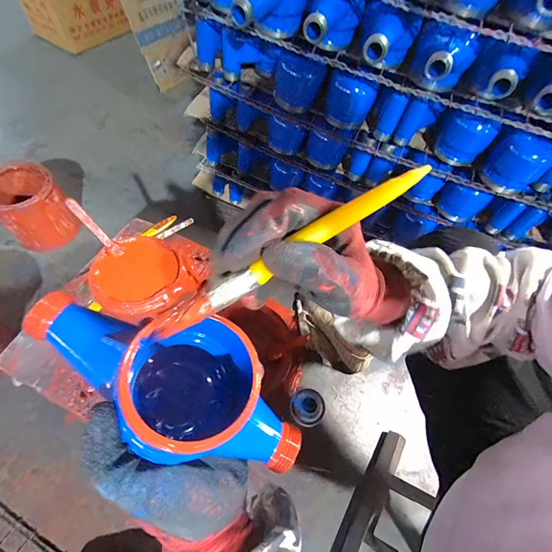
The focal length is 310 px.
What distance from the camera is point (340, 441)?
2.250 feet

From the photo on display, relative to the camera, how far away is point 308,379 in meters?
0.75

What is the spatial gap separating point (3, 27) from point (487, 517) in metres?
2.07

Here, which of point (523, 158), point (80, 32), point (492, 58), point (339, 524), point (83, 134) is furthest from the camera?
point (80, 32)

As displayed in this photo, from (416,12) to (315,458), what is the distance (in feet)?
2.58

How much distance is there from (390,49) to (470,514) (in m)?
0.58

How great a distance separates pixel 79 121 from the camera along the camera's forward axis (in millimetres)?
1125

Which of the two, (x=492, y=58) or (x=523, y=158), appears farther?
(x=523, y=158)

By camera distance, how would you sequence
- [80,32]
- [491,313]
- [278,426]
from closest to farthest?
[278,426] < [491,313] < [80,32]

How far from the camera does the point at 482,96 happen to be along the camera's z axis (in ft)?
1.64

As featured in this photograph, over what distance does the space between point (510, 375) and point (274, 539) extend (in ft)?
1.11

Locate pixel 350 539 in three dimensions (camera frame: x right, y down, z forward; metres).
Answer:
(0.143, 0.505, 0.603)

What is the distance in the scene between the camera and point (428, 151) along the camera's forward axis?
0.59m

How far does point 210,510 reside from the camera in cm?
19.7

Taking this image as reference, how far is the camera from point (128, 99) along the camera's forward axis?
1.29 m

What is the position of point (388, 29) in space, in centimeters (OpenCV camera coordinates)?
(16.2, -35.4, 45.2)

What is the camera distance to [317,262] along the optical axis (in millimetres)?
168

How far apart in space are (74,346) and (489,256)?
13.95 inches

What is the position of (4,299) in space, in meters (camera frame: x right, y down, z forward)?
(-0.724, 0.062, 0.837)

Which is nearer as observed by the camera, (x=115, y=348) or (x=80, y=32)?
(x=115, y=348)

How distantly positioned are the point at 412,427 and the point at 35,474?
2.616 ft

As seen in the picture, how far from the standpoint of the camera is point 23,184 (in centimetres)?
84.1

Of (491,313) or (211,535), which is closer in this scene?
(211,535)
